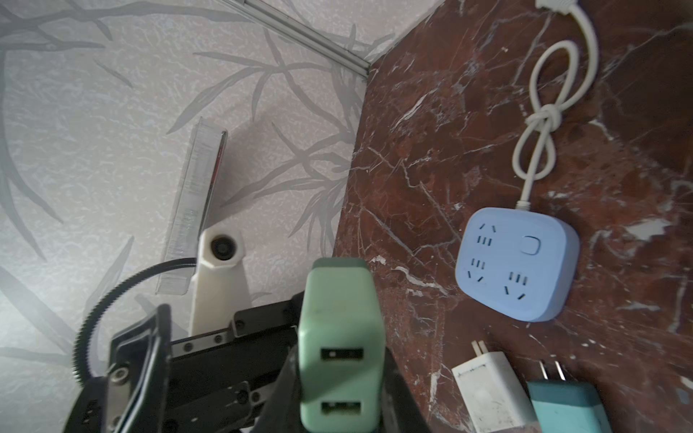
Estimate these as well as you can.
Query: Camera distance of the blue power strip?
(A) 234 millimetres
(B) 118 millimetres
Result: A
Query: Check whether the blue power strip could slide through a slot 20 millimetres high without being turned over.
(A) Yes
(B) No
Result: B
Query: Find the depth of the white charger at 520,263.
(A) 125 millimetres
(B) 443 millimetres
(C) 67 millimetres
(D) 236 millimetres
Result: D
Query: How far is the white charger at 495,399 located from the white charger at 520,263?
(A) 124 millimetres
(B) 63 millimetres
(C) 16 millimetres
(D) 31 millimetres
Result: A
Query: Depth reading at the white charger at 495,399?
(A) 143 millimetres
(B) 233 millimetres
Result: B
